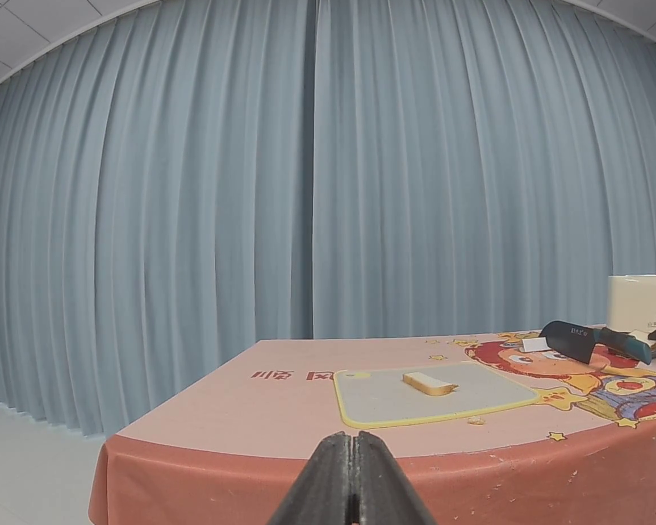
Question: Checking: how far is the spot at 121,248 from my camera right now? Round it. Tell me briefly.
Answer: The spot at 121,248 lies at roughly 139 cm from the camera.

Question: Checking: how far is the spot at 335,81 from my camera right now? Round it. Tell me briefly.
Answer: The spot at 335,81 lies at roughly 137 cm from the camera.

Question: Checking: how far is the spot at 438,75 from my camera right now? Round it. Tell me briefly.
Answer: The spot at 438,75 lies at roughly 134 cm from the camera.

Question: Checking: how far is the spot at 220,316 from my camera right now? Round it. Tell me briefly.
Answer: The spot at 220,316 lies at roughly 134 cm from the camera.

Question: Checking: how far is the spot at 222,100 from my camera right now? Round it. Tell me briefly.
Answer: The spot at 222,100 lies at roughly 138 cm from the camera.

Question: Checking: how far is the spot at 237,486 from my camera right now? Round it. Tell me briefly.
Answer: The spot at 237,486 lies at roughly 20 cm from the camera.

